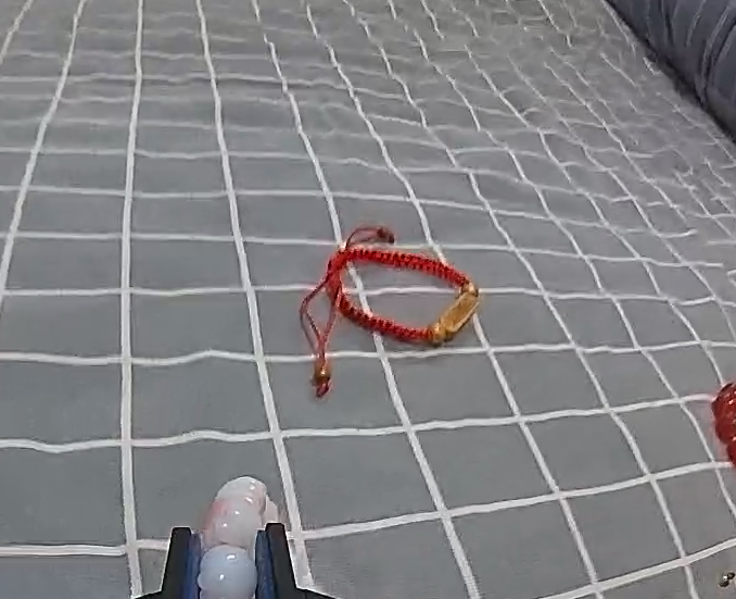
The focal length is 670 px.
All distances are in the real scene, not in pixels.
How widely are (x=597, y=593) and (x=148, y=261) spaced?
21.5 cm

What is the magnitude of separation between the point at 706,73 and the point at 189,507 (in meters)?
0.826

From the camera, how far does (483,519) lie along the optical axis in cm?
21.2

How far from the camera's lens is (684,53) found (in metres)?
0.771

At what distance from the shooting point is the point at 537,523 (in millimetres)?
217

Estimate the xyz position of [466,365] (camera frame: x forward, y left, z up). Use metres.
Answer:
(0.271, -0.040, -0.026)

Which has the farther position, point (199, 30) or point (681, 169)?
point (681, 169)

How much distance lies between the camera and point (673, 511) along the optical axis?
0.241 m

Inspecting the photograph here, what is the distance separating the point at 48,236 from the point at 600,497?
0.813 ft

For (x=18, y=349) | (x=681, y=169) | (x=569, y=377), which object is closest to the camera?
(x=18, y=349)

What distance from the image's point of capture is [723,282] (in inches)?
16.35

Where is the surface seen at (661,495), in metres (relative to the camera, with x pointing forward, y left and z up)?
(0.246, -0.123, -0.073)

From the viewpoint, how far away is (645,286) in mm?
372

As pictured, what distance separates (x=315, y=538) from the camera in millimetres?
189

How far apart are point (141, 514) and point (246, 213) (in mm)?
168

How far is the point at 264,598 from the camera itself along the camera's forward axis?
94 mm

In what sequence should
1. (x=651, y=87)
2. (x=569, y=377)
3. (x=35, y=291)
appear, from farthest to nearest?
1. (x=651, y=87)
2. (x=569, y=377)
3. (x=35, y=291)

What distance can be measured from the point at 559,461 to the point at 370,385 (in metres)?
0.079

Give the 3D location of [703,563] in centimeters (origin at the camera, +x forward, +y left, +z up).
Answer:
(22.6, -13.9, -9.6)

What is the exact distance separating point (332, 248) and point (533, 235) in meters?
0.131

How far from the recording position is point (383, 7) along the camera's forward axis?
641 mm

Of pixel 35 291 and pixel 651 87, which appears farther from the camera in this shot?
pixel 651 87

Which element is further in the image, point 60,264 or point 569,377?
point 569,377
